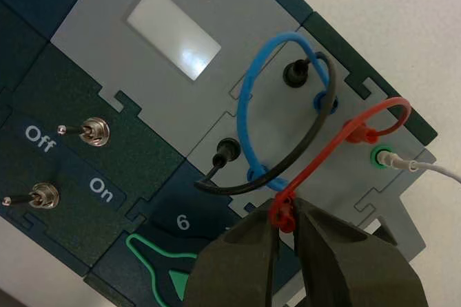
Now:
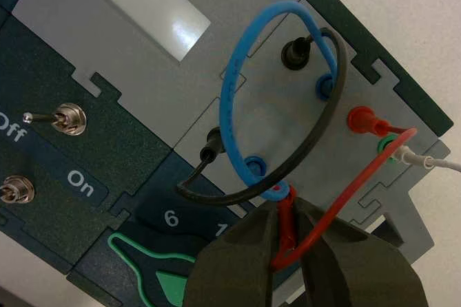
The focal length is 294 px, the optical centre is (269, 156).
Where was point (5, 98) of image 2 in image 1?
[39, 114]
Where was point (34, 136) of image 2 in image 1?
[62, 147]
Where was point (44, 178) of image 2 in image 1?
[68, 185]
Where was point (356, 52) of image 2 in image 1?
[349, 72]
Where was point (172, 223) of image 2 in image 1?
[184, 226]
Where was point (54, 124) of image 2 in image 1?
[81, 136]
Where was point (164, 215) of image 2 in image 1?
[176, 219]
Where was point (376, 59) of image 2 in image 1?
[366, 78]
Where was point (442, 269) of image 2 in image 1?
[439, 278]
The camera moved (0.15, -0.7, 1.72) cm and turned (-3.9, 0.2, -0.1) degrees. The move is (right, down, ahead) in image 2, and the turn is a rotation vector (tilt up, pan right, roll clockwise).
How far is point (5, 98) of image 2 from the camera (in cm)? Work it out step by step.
In image 1: (39, 114)
Lens distortion: small
Without the rotation = (39, 114) rotated by (3.9, -0.2, 0.1) degrees = (35, 93)
Disparity in x = 35 - 5 = 30 px
Pixels from centre = 35 - 269 = -234 px
Depth = (focal length * move right - pixels from centre * move ahead) / disparity = (294 * 0.15 - (-234) * 1.72) / 30 = (44.1 - (-402.48)) / 30 = 446.58 / 30 = 14.9 cm
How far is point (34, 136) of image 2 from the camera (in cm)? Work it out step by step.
In image 1: (62, 147)
Lens distortion: small
Without the rotation = (62, 147) rotated by (3.9, -0.2, 0.1) degrees = (60, 126)
Disparity in x = 60 - 34 = 26 px
Pixels from centre = 60 - 269 = -209 px
Depth = (focal length * move right - pixels from centre * move ahead) / disparity = (294 * 0.15 - (-209) * 1.72) / 26 = (44.1 - (-359.48)) / 26 = 403.58 / 26 = 15.5 cm
